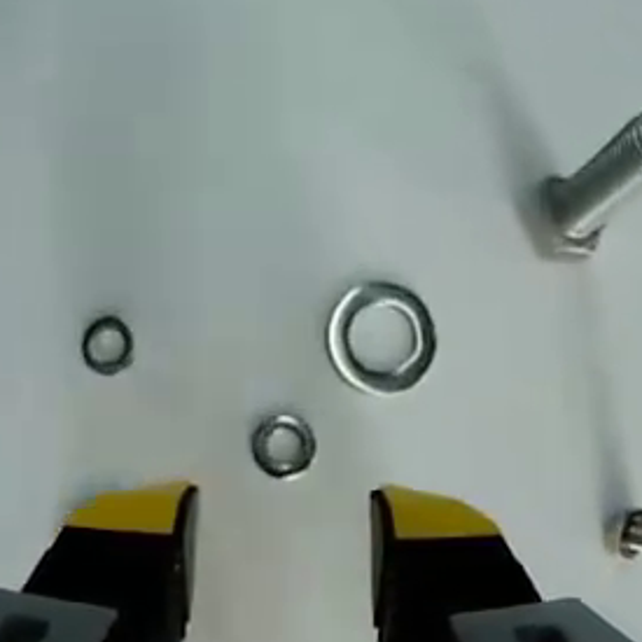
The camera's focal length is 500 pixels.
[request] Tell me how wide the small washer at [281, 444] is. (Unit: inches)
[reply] 0.8 in
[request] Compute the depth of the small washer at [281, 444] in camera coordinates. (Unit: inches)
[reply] 5.6 in
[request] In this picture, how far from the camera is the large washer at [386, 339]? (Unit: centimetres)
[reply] 15.0 cm
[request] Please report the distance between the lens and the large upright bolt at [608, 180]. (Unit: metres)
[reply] 0.119 m
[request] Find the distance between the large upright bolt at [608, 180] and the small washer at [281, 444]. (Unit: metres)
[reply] 0.127 m
